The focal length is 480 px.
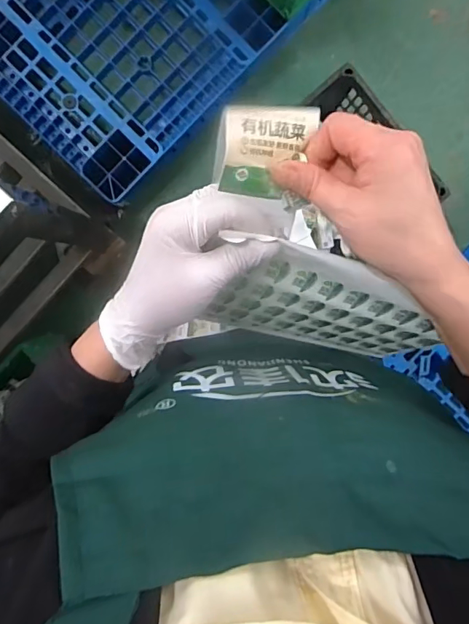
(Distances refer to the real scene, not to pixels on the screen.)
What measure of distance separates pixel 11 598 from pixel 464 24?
5.136 feet

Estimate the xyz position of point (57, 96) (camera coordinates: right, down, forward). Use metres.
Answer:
(-0.431, -0.527, 1.179)

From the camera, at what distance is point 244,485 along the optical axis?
242 millimetres

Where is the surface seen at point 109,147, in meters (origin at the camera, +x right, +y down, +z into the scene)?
(-0.307, -0.406, 1.188)

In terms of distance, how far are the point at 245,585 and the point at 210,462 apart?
2.54 inches

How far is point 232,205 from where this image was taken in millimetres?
293

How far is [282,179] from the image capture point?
0.948 feet

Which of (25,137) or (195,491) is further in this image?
(25,137)

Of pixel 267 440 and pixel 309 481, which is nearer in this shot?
pixel 309 481

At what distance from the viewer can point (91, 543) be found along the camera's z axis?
22.2cm

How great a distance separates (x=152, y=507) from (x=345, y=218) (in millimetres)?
189

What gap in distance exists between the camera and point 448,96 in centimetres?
135.5

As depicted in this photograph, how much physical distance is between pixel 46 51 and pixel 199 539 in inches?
49.58

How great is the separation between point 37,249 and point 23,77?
41.8 cm

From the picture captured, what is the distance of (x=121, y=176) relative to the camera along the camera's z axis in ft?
3.958

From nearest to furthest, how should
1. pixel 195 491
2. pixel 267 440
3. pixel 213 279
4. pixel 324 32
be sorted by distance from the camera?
pixel 195 491 < pixel 267 440 < pixel 213 279 < pixel 324 32

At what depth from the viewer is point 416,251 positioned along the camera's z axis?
0.891 ft

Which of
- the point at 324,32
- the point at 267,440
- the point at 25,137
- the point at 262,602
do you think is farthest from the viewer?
the point at 324,32

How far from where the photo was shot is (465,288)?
0.280 metres

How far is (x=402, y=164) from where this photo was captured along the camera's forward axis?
0.256m

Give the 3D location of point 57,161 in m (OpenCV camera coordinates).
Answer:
(-0.457, -0.390, 1.244)

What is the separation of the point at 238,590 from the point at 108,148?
1156 mm
